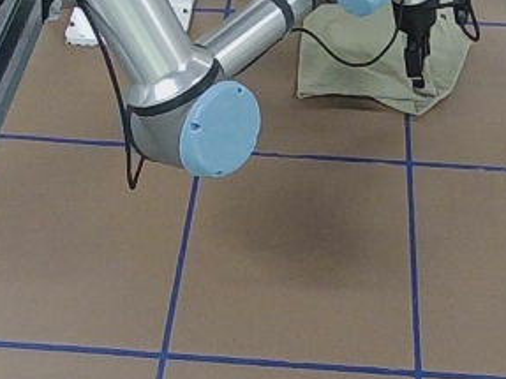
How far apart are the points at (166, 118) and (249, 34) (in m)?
0.28
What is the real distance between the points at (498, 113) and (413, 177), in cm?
24.4
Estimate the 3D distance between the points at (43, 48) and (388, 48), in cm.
77.6
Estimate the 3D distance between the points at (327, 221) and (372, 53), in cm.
30.4
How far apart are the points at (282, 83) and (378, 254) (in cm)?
43.4
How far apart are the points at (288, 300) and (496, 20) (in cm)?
82.2
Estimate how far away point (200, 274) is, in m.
1.10
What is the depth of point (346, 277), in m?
1.10
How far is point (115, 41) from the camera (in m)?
0.71
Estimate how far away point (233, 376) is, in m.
1.00
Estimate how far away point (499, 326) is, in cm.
105.5
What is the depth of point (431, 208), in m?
1.18
